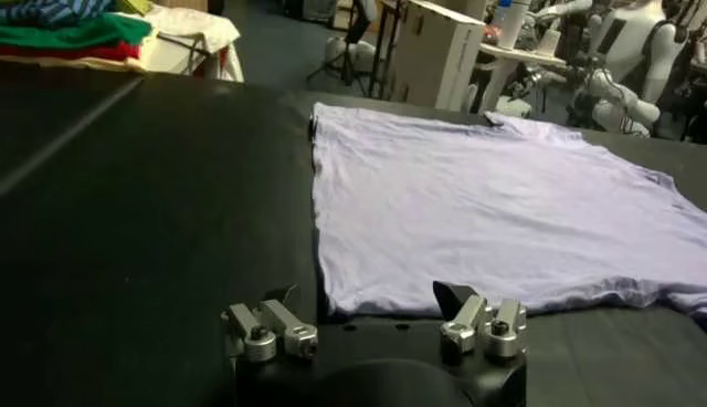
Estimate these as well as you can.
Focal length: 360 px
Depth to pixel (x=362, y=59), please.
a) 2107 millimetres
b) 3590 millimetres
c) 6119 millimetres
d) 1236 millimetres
b)
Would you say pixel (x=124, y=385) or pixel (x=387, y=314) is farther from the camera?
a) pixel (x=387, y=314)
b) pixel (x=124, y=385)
a)
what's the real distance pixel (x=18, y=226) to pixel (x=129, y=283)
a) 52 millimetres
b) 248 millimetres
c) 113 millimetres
c)
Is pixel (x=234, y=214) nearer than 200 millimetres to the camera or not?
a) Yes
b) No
b)
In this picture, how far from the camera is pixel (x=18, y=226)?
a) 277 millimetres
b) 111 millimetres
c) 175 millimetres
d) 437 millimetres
a)
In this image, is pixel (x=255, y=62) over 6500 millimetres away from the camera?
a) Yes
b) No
b)
